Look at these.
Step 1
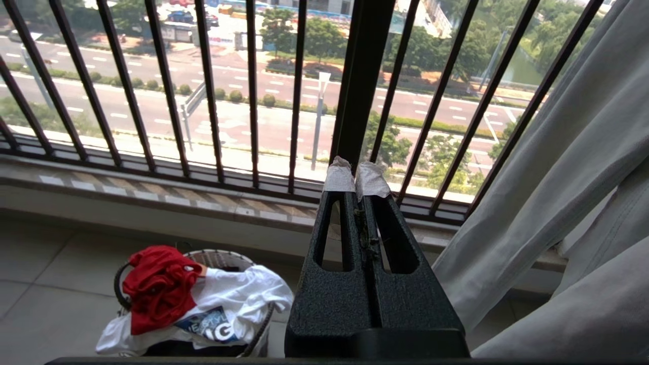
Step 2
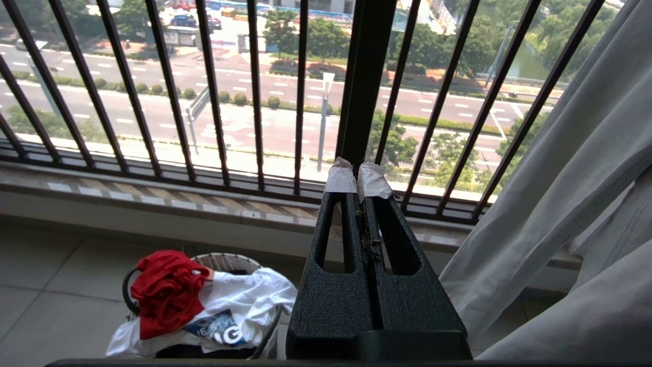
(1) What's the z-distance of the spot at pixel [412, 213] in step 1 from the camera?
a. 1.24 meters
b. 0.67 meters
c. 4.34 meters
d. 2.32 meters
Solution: a.
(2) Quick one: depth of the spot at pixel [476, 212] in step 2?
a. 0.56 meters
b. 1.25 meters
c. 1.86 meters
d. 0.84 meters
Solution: b.
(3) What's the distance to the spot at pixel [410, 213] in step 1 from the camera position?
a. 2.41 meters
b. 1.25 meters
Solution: b.
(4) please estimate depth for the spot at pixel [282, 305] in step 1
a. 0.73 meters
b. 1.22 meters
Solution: a.
